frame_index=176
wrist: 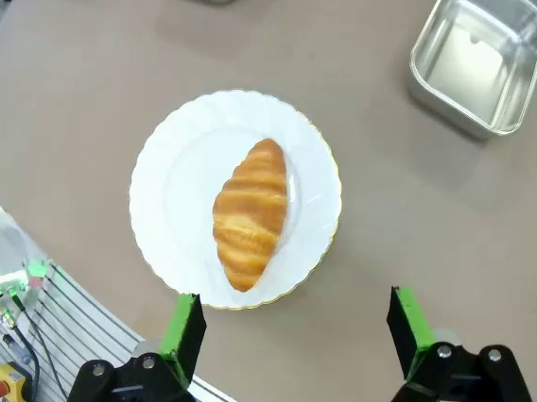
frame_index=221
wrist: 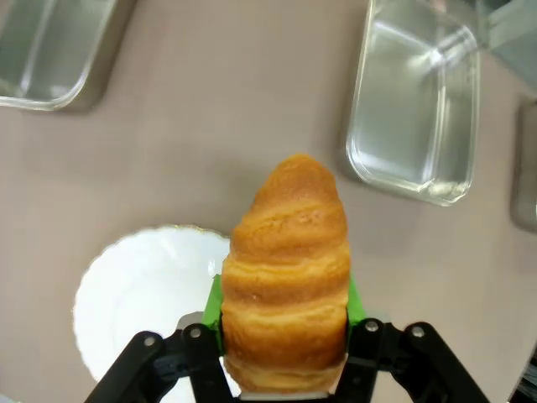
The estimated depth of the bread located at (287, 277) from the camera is 4.0 in.
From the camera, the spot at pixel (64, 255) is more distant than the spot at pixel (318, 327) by 5.7 in.
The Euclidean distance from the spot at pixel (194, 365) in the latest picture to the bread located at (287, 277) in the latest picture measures 1.7 in.
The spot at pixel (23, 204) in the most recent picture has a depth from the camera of 9.3 in.
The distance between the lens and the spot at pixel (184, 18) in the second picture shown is 9.5 in.
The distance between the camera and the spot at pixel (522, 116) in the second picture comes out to 11.4 in.
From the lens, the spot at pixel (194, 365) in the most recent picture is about 3.4 in away.
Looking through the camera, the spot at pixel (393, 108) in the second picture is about 10.7 in away.
